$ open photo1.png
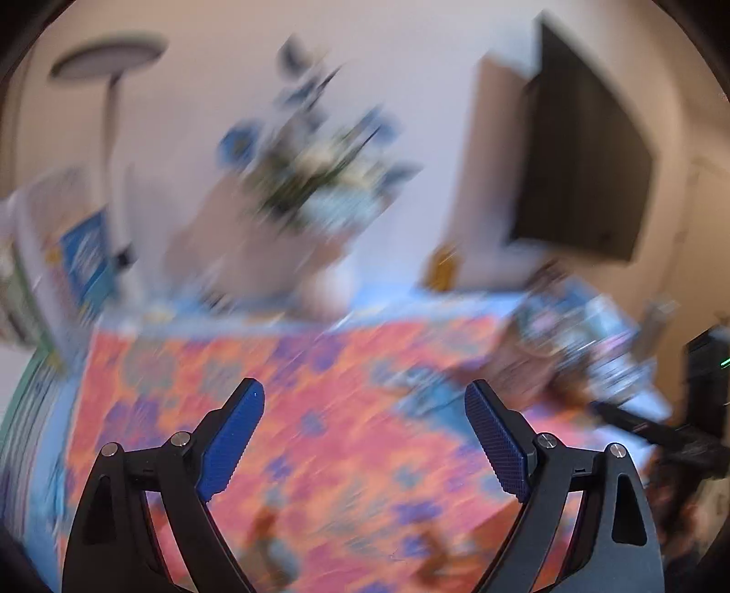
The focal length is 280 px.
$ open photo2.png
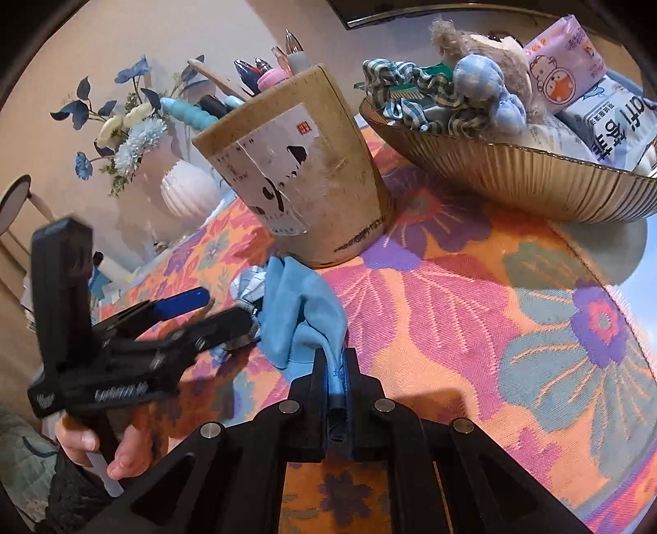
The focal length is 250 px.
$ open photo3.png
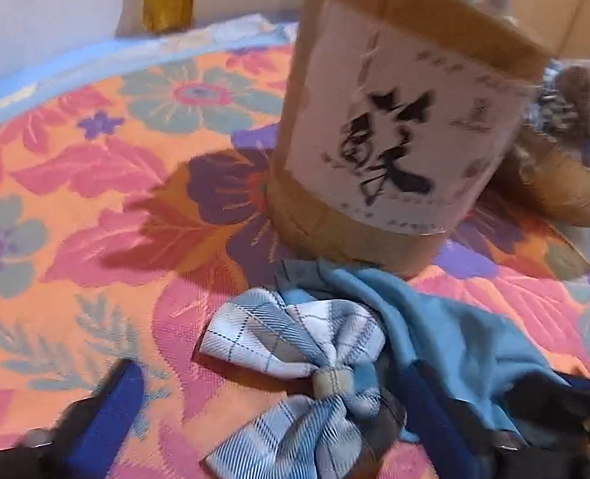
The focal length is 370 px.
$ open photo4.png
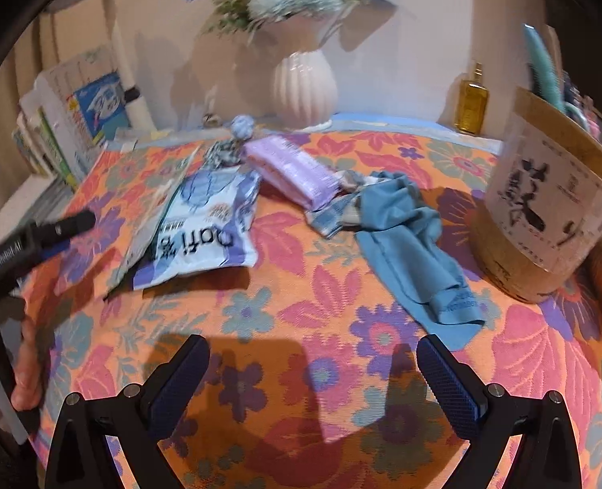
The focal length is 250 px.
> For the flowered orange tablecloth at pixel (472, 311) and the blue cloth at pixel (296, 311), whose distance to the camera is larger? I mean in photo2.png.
the blue cloth
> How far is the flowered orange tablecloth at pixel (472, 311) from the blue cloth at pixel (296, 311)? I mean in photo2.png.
3.7 inches
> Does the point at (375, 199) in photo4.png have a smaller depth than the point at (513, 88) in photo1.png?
yes
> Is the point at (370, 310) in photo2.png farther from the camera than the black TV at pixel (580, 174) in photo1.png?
no
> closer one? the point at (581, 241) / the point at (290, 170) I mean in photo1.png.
the point at (290, 170)
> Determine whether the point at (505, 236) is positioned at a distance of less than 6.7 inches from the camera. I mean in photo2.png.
yes
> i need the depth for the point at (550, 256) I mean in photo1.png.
28.0 inches
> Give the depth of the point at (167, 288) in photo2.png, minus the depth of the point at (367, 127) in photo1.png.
-2.5 inches
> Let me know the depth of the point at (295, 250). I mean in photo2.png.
6.6 inches
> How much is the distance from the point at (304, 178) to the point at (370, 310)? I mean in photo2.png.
3.1 inches
